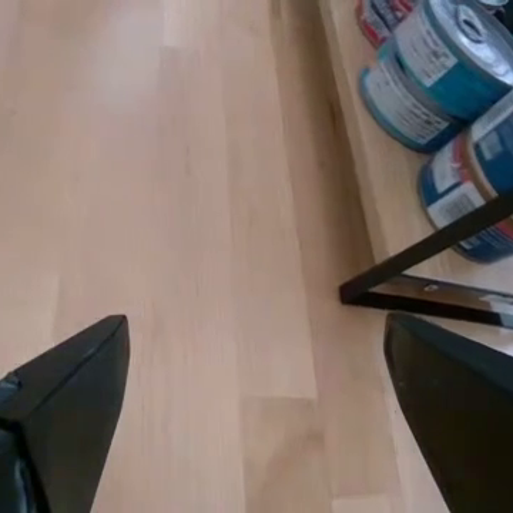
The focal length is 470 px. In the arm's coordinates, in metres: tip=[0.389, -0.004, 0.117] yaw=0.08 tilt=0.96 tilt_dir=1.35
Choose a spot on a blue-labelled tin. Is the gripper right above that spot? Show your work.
Blue-labelled tin: pixel (411, 118)
Going straight down, the gripper lands at: (131, 426)
Gap right in the picture ≈ 0.144 m
Gap up in the picture ≈ 0.181 m
Picture right, in the arm's axes = (cos(yaw), sin(yaw)) = (cos(0.08), sin(0.08)) = (0.997, 0.080)
Picture up, in the arm's axes = (-sin(yaw), cos(yaw)) = (-0.080, 0.997)
Move = gap right × picture right + gap up × picture up = 0.144 × (0.997, 0.080) + 0.181 × (-0.080, 0.997) = (0.129, 0.192) m
Goal = tip + move = (0.389, -0.004) + (0.129, 0.192) = (0.518, 0.188) m
Distance to move = √(0.129² + 0.192²) = 0.231 m
Lined up (within 0.02 m)? 0.231 ≥ 0.02, so no
